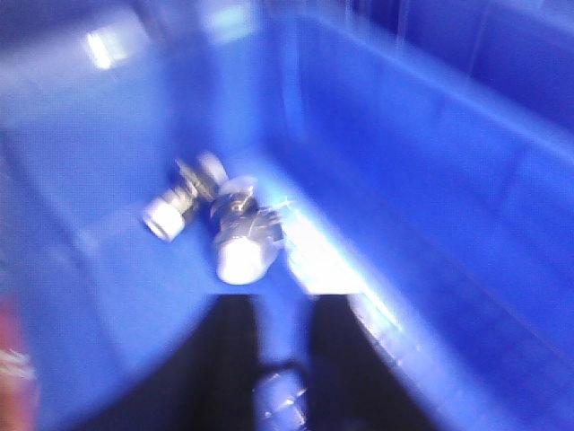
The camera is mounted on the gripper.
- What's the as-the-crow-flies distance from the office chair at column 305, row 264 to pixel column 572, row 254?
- The camera can't see the office chair from here.
- Depth estimate for the blue box at column 430, row 162, please.
- 36.9 cm
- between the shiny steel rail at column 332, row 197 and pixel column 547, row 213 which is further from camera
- I don't see any shiny steel rail in this image.
- What's the distance to pixel column 221, row 238 from the camera position?
- 42.0 cm
